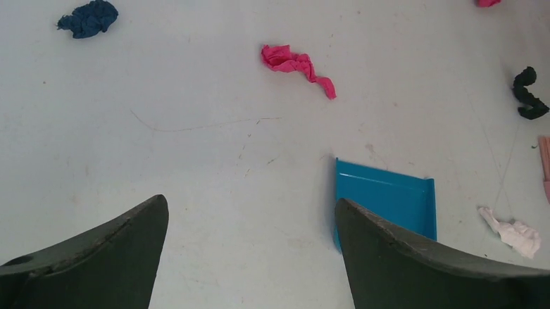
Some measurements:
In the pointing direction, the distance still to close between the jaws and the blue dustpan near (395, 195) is 12 cm.
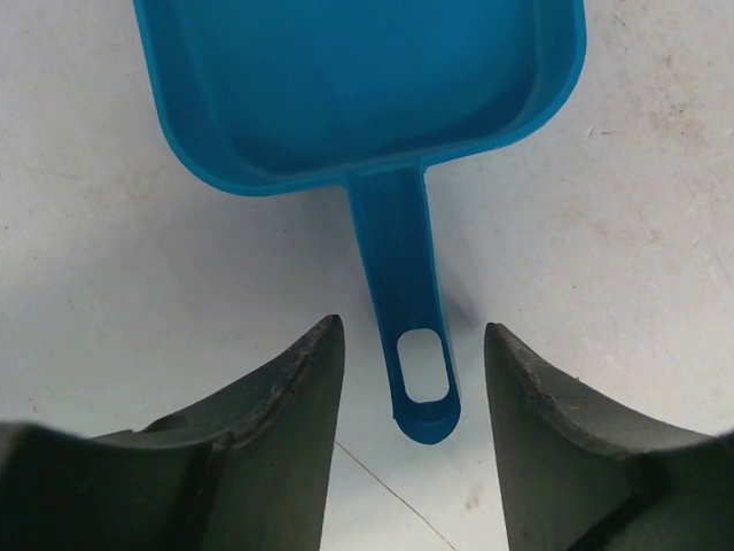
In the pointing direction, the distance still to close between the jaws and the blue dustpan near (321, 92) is 6 cm.
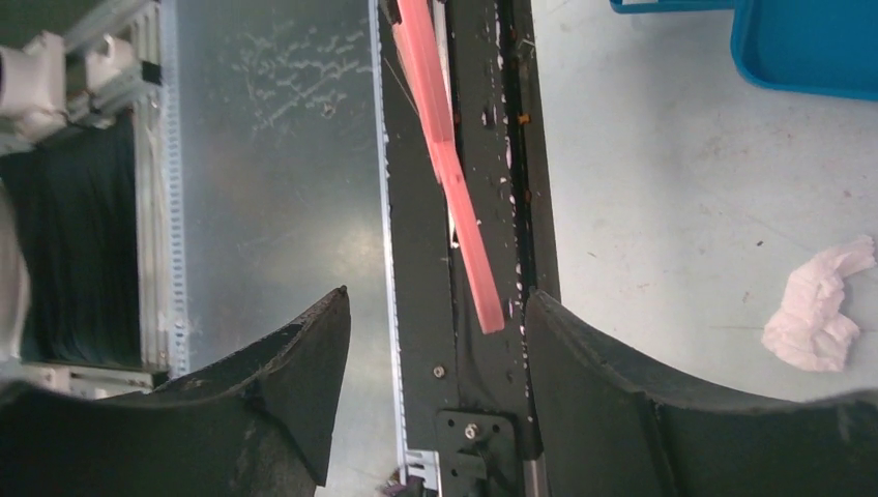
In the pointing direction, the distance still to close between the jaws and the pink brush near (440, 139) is 6 cm.
